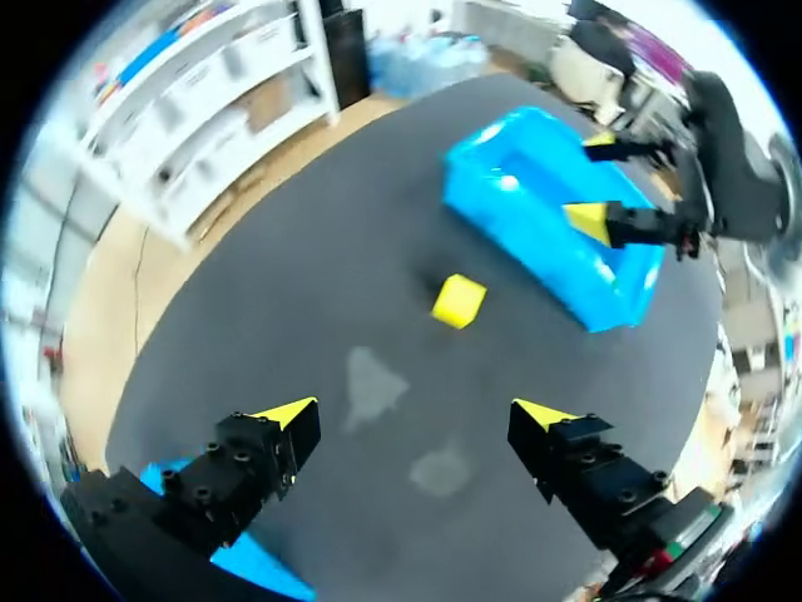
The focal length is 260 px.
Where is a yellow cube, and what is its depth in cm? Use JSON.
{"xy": [460, 302], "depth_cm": 21.4}
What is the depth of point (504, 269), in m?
0.255
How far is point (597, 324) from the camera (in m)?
0.215
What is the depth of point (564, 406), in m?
0.219
